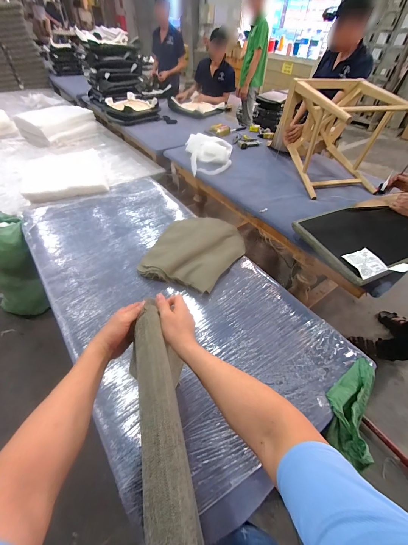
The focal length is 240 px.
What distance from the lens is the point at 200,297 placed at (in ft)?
3.429

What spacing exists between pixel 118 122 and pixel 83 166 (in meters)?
0.724

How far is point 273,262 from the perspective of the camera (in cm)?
216.9

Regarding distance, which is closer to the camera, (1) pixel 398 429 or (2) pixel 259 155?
(1) pixel 398 429

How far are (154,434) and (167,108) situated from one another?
2847 millimetres

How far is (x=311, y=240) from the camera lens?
3.442 feet

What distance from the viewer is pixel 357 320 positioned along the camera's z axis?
1.727m

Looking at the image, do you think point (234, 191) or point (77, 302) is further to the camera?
point (234, 191)

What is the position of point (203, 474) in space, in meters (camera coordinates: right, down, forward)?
(-0.003, 0.551, 0.655)

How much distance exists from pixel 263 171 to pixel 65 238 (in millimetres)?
1350

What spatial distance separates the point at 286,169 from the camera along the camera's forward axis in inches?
66.82

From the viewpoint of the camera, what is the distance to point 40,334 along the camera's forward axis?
59.43 inches

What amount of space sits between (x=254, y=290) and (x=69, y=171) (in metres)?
1.612

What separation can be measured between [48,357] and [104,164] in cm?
154.9

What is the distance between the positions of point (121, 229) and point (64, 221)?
0.339 metres

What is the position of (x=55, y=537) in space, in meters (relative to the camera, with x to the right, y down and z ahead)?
(-0.618, 1.100, 0.997)

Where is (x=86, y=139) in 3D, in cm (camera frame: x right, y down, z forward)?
(-111.7, -126.6, 228.5)

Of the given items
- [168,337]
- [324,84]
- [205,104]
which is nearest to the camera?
[168,337]

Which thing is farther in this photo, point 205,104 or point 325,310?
point 205,104

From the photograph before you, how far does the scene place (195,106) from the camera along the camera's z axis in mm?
2415

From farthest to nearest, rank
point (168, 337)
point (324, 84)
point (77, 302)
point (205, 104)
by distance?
point (205, 104) > point (324, 84) > point (77, 302) > point (168, 337)

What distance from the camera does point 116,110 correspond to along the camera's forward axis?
7.214ft

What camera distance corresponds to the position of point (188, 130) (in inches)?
86.25
